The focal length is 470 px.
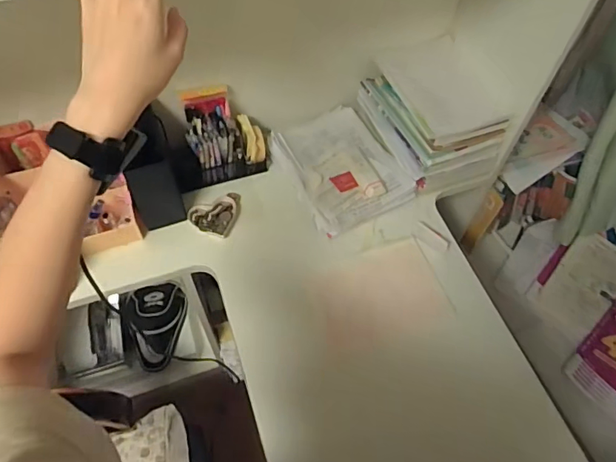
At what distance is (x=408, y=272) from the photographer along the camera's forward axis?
3.242 ft

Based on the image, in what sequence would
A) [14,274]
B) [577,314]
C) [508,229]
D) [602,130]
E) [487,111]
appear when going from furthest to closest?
[508,229] → [577,314] → [602,130] → [487,111] → [14,274]

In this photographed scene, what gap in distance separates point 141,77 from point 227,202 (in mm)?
662

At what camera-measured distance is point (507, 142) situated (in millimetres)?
1041

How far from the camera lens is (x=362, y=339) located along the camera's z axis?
3.288ft

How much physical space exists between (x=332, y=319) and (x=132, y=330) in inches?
30.28

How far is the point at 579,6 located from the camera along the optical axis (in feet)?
2.496

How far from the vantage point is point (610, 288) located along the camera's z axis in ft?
4.623

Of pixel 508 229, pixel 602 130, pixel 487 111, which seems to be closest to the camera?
pixel 487 111

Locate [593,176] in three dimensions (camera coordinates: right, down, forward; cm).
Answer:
(79.5, -15.7, 128.2)

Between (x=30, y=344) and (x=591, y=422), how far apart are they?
52.51 inches

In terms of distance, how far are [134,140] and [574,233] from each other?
1385mm

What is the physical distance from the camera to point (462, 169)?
1.057 m

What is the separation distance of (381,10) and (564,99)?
0.932 metres

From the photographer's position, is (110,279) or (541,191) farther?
(541,191)

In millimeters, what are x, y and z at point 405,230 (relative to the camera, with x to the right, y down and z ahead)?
(221, -7, 1052)

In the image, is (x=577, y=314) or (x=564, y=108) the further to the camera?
(x=564, y=108)

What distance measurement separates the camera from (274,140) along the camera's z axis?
1101 millimetres

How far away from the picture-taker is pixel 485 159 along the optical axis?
106.8cm

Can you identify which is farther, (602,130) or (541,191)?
(541,191)

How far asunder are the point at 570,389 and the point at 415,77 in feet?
3.024

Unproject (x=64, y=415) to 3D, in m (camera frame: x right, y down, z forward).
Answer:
(-0.164, 0.123, 0.335)

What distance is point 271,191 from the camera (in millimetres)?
1060
